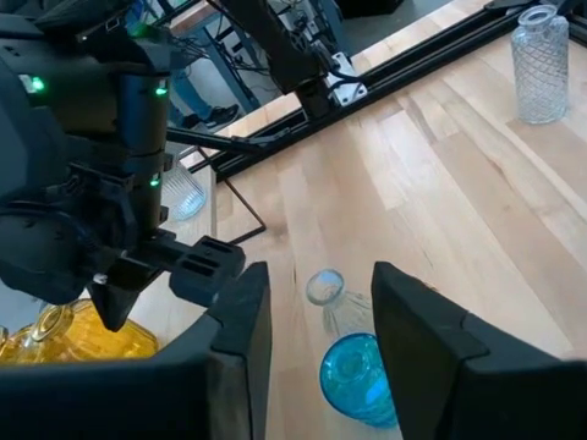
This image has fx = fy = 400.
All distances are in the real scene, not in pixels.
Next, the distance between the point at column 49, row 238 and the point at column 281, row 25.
45.3 centimetres
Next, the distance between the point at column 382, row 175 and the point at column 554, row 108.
22.3 centimetres
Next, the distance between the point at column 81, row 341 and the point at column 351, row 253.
32.5 centimetres
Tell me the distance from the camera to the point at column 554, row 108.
49.1 centimetres
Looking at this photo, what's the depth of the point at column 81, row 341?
32.3 centimetres
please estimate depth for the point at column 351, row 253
52.2 centimetres
